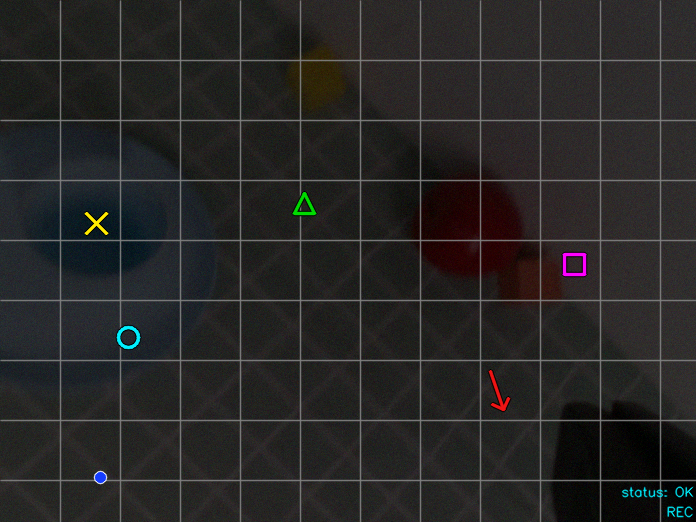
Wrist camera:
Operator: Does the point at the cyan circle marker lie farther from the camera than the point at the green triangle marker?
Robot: No
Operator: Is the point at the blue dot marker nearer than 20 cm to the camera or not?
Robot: No
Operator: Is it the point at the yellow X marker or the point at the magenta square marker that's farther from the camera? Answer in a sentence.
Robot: I think the point at the magenta square marker.
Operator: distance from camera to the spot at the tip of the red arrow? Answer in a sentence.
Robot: The spot at the tip of the red arrow sits about 53.3 cm away.
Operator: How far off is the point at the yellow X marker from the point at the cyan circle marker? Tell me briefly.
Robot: roughly 8.0 cm
